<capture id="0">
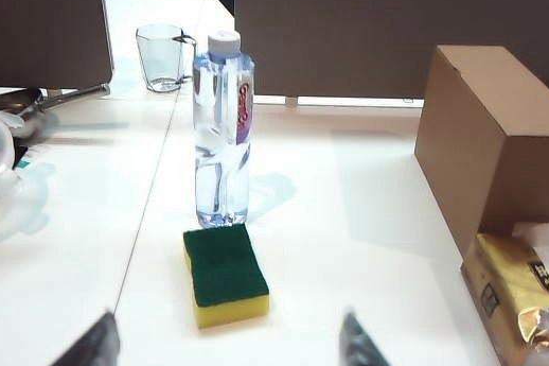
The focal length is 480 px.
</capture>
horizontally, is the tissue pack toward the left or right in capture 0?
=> right
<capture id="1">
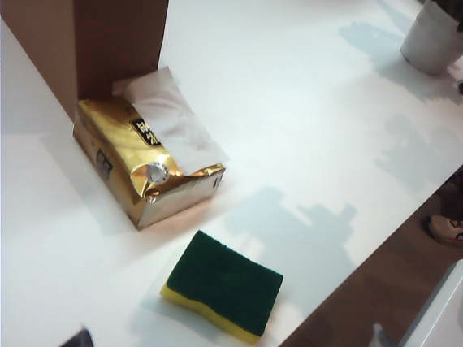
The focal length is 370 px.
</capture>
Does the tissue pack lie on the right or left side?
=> left
